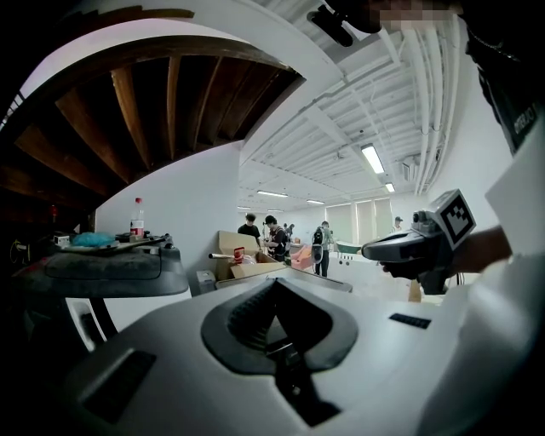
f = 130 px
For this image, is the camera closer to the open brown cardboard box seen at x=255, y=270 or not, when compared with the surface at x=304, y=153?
yes

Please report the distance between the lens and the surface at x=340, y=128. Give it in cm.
about 159.3 centimetres

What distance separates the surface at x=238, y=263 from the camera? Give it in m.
about 1.034 metres

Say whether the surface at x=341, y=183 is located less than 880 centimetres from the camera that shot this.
yes

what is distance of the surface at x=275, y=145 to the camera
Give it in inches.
about 84.3 inches

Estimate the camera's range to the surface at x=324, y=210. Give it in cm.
about 585.6 centimetres

